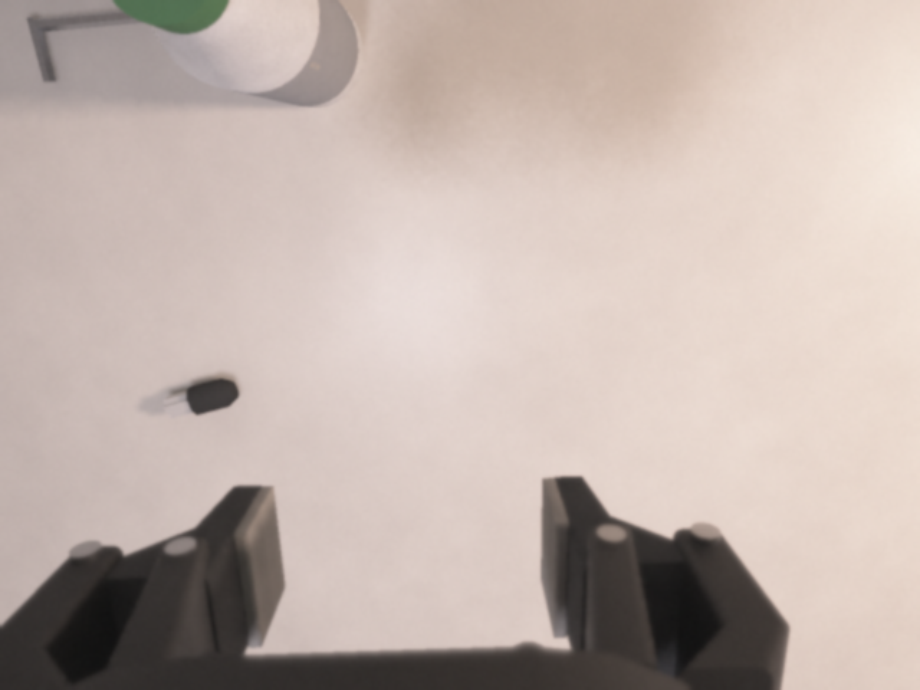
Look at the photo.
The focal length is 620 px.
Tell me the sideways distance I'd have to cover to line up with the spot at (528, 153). right by 1.9 inches
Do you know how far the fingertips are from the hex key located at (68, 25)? 12.2 inches
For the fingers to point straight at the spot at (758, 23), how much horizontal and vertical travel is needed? right by 6.1 inches; up by 5.5 inches
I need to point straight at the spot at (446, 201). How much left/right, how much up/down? right by 0.3 inches; up by 2.2 inches
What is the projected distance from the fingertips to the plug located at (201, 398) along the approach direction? 8.4 inches
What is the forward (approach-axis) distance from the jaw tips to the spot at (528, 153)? 8.5 inches
